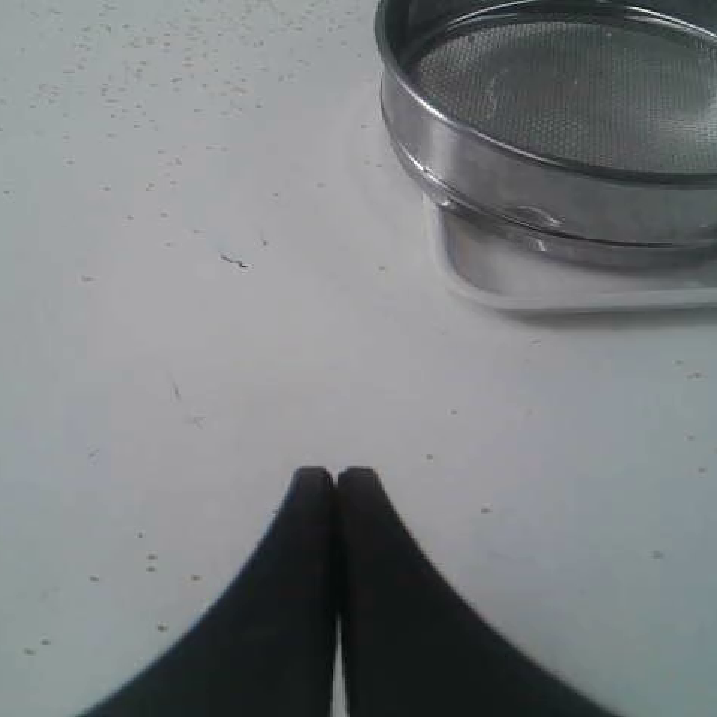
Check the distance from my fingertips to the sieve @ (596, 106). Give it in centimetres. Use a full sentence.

The sieve @ (596, 106) lies roughly 29.9 centimetres from the fingertips.

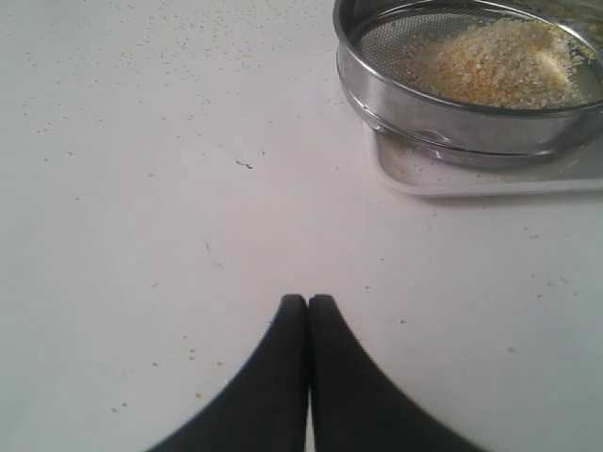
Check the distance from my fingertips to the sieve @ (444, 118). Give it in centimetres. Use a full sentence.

The sieve @ (444, 118) lies roughly 18.8 centimetres from the fingertips.

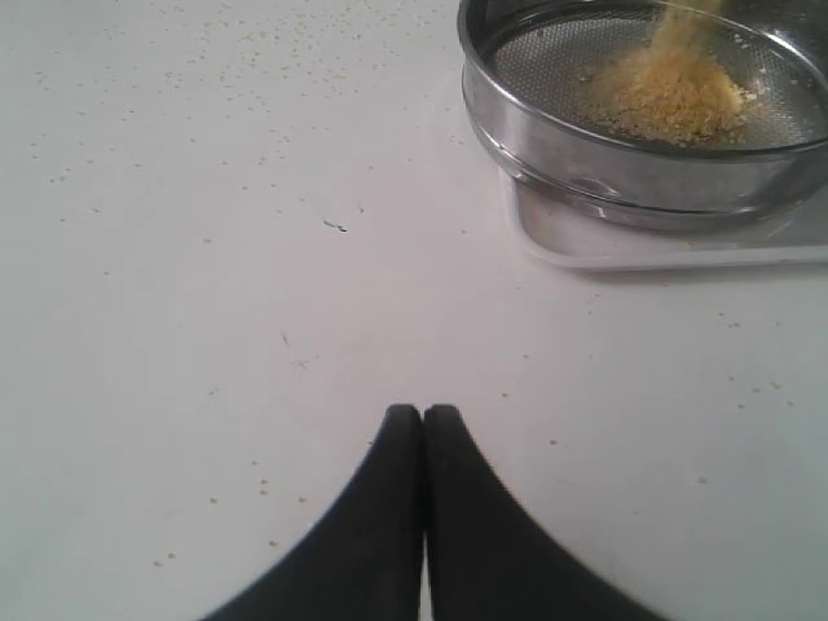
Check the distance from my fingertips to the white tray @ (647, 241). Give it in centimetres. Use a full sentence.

The white tray @ (647, 241) lies roughly 21.8 centimetres from the fingertips.

